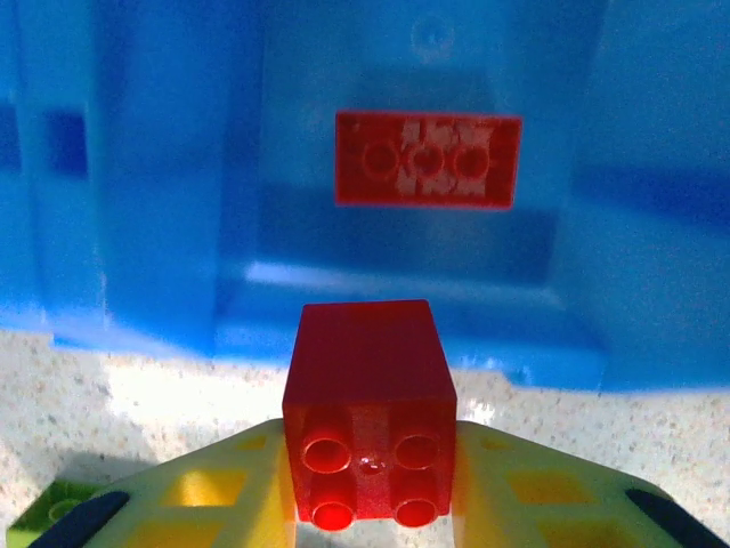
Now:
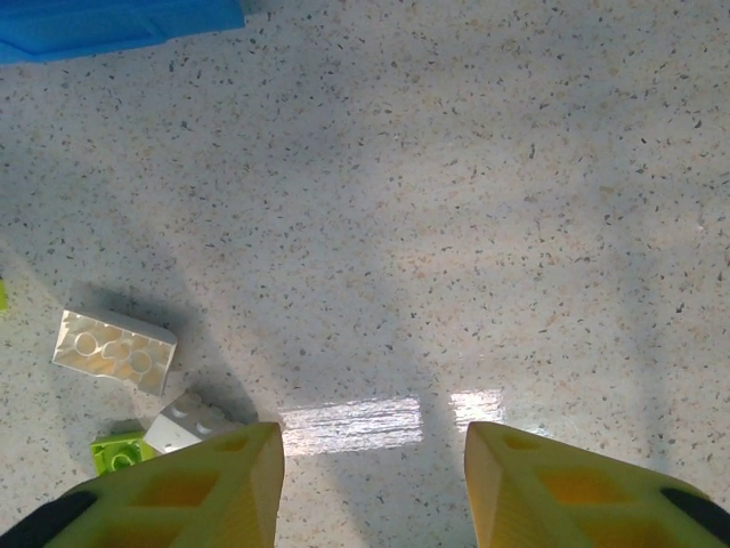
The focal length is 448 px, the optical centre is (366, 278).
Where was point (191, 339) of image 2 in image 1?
out of view
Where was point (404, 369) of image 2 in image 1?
out of view
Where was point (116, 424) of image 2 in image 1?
out of view
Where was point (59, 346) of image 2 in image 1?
out of view
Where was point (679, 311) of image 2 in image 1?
out of view
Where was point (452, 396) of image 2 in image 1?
out of view
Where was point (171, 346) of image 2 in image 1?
out of view
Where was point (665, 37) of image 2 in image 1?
out of view
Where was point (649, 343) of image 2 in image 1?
out of view
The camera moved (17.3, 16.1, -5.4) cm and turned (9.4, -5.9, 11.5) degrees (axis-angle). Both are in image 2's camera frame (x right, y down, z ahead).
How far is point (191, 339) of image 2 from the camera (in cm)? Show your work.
Same point in image 1: out of view, so can't triangulate
Estimated depth ≈ 26.2 cm
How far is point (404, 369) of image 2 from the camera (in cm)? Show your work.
Same point in image 1: out of view, so can't triangulate
Estimated depth ≈ 25.6 cm
